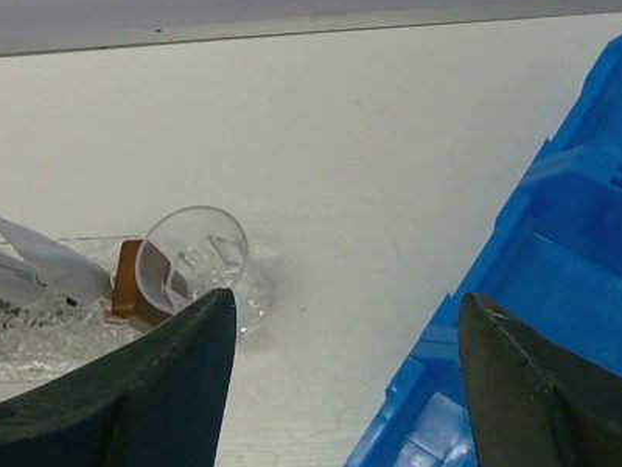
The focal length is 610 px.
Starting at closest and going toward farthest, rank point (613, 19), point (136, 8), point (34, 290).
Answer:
1. point (34, 290)
2. point (613, 19)
3. point (136, 8)

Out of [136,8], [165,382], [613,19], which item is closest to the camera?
[165,382]

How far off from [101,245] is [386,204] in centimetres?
26.4

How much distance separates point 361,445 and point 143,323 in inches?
7.38

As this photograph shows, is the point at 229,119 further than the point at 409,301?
Yes

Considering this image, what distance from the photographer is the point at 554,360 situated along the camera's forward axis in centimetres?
9.5

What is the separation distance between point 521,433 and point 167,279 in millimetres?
421

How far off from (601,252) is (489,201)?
0.340 feet

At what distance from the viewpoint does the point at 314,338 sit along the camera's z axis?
0.50 metres

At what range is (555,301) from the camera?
1.530 ft

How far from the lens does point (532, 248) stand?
1.596 feet

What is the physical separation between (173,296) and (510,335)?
1.343 ft

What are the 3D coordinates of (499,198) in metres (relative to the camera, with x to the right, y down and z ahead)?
(0.163, -0.030, 0.517)

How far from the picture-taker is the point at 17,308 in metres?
0.53

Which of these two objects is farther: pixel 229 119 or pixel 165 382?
pixel 229 119

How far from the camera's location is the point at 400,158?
0.55 m

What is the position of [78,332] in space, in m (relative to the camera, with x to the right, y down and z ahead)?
(-0.197, 0.084, 0.536)

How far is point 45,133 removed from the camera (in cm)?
65.1

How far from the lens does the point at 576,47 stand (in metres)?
0.57

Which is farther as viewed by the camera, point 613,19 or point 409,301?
point 613,19

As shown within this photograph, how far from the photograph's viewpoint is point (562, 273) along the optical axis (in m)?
0.47

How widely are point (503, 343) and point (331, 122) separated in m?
0.50

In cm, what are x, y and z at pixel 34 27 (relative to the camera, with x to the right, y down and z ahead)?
(-31.8, -23.9, 72.6)
